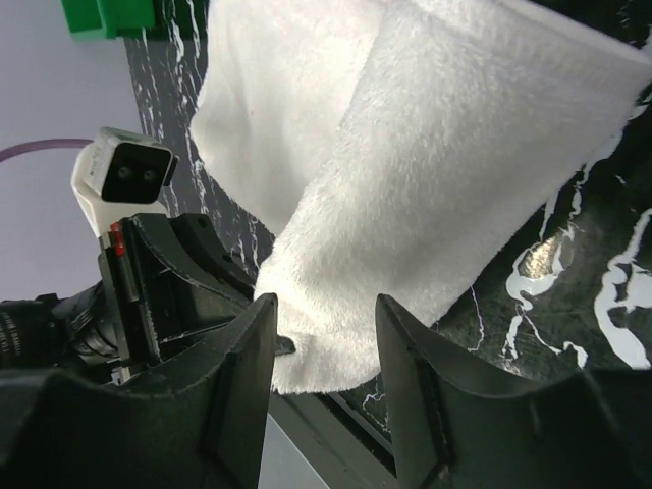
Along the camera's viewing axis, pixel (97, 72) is 64 cm out.
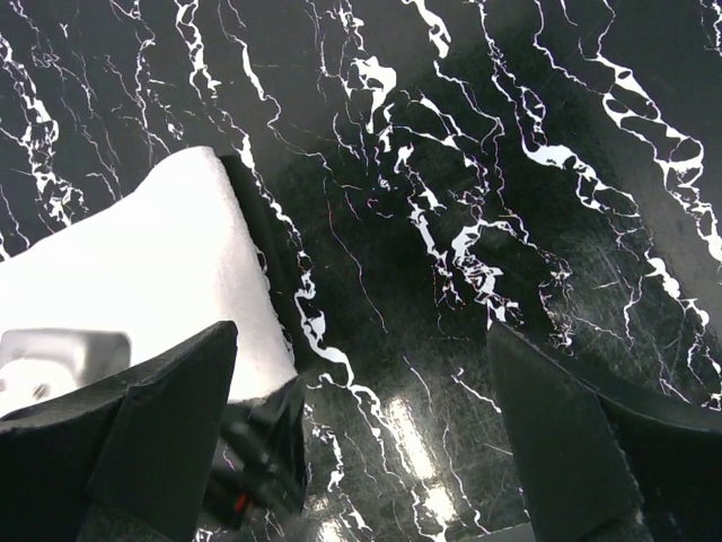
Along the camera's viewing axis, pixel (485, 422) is 33 cm out.
